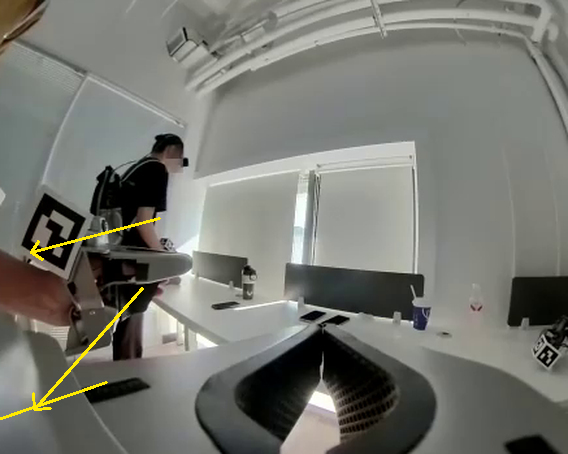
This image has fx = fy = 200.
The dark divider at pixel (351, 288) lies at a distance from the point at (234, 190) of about 1.5 metres.
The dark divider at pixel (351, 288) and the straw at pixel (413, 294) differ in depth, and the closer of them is the straw.
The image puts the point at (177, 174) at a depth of 2.0 metres.
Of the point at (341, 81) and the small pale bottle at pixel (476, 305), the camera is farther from the point at (341, 81).
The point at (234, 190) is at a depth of 1.9 metres.
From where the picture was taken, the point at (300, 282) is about 1.1 metres away.
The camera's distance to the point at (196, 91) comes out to 2.1 metres.
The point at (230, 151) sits 1.9 metres from the camera.
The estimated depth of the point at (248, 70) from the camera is 2.1 metres.
